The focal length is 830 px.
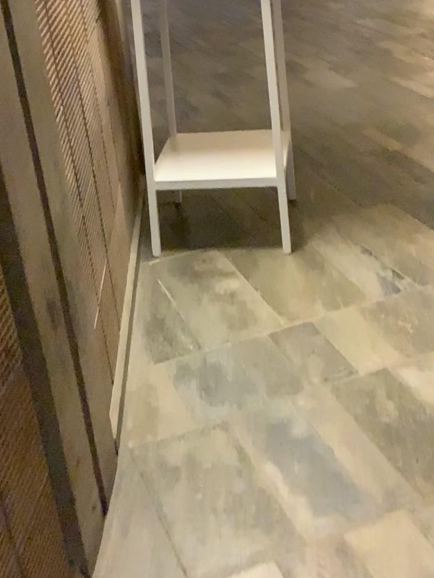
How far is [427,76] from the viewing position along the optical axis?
14.4 ft

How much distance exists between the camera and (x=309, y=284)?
2648mm

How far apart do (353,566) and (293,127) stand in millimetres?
2584

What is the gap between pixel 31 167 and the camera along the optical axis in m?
1.49

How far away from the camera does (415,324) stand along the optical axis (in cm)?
240

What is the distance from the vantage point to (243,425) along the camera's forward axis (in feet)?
6.86

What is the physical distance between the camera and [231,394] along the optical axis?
220 cm

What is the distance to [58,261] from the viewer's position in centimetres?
160

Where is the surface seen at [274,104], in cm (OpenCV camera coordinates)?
(20, -65, 291)

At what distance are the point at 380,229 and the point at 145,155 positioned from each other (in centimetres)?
87

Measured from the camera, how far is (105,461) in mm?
1996

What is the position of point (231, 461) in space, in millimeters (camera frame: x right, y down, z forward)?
(34, 406, 1981)

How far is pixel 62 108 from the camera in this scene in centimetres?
184

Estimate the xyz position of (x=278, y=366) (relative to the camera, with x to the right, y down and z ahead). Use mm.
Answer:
(169, 214, 2288)

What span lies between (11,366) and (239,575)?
2.21ft

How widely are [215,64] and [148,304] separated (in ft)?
8.27
